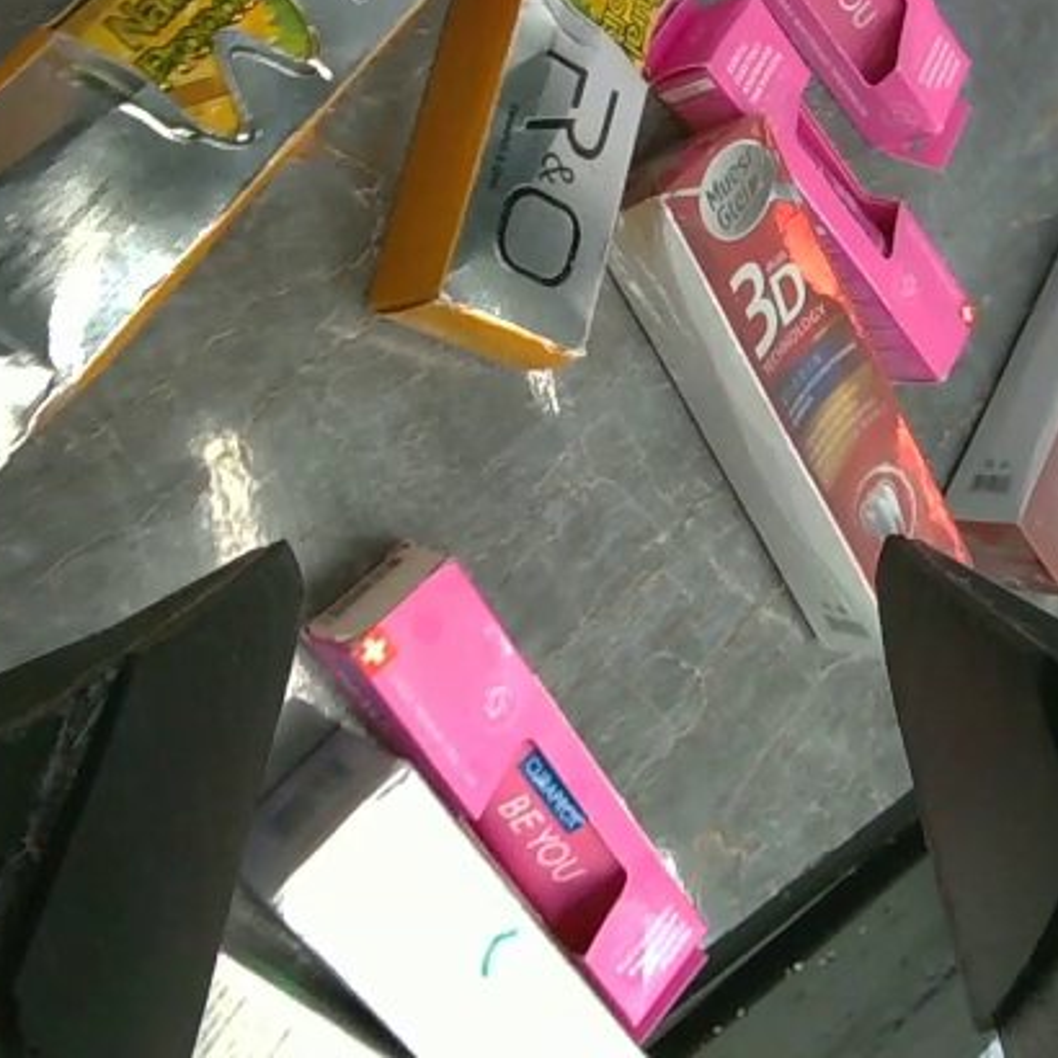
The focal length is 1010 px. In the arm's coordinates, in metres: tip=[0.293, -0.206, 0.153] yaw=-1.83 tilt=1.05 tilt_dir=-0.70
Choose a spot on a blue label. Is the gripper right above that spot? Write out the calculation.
Blue label: pixel (535, 767)
Where the gripper would land: (267, 524)
Error right in the image ≈ 0.066 m
Error up in the image ≈ -0.070 m
Image right, in the arm's axes = (cos(yaw), sin(yaw)) = (cos(-1.83), sin(-1.83)) = (-0.256, -0.967)
Image up, in the arm's axes = (-sin(yaw), cos(yaw)) = (0.967, -0.256)
Move = error right · image right + error up · image up = 0.066 · (-0.256, -0.967) + (-0.070) · (0.967, -0.256) = (-0.085, -0.046) m
New position = tip + move = (0.293, -0.206) + (-0.085, -0.046) = (0.208, -0.252) m
Length of the move = √((-0.085)² + (-0.046)²) = 0.097 m
Lined up (within 0.02 m)? 0.097 ≥ 0.02, so no
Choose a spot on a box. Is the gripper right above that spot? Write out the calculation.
Box: pixel (1033, 483)
Where the gripper would land: (267, 524)
Error right in the image ≈ 0.310 m
Error up in the image ≈ 0.006 m
Image right, in the arm's axes = (cos(yaw), sin(yaw)) = (cos(-1.83), sin(-1.83)) = (-0.256, -0.967)
Image up, in the arm's axes = (-sin(yaw), cos(yaw)) = (0.967, -0.256)
Move = error right · image right + error up · image up = 0.310 · (-0.256, -0.967) + 0.006 · (0.967, -0.256) = (-0.074, -0.301) m
New position = tip + move = (0.293, -0.206) + (-0.074, -0.301) = (0.219, -0.507) m
Length of the move = √((-0.074)² + (-0.301)²) = 0.310 m
Lined up (within 0.02 m)? 0.310 ≥ 0.02, so no
